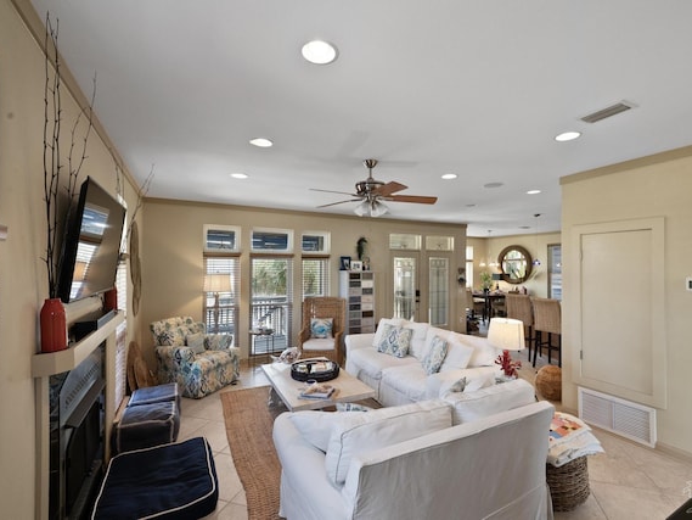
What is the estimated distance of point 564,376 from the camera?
11.8 ft

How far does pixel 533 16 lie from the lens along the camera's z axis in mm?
1293

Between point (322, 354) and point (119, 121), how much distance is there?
395cm

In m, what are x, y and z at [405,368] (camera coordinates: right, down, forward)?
(0.69, 1.24, 3.78)

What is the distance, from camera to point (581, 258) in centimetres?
342

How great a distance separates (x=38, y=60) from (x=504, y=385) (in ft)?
9.56

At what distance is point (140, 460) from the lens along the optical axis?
2.53 meters

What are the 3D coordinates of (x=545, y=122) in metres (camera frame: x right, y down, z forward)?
(1.40, -0.96, 2.26)

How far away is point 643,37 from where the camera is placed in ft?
4.54

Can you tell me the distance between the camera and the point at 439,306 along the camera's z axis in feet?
24.5

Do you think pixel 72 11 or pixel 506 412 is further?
pixel 506 412

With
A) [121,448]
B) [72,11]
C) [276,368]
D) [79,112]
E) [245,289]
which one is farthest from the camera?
[245,289]

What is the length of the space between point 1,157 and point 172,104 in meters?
1.13

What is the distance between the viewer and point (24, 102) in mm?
1379

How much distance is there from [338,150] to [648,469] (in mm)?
3669

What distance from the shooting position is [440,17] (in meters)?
1.32

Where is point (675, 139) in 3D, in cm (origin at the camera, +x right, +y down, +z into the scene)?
(263, -96, 252)

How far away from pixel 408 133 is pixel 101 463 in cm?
340

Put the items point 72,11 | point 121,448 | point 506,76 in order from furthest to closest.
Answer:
point 121,448 → point 506,76 → point 72,11

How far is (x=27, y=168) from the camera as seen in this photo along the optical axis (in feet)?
4.64

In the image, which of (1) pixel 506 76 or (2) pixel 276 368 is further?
(2) pixel 276 368

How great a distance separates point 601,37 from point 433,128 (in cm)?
113

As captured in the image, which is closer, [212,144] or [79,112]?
[79,112]
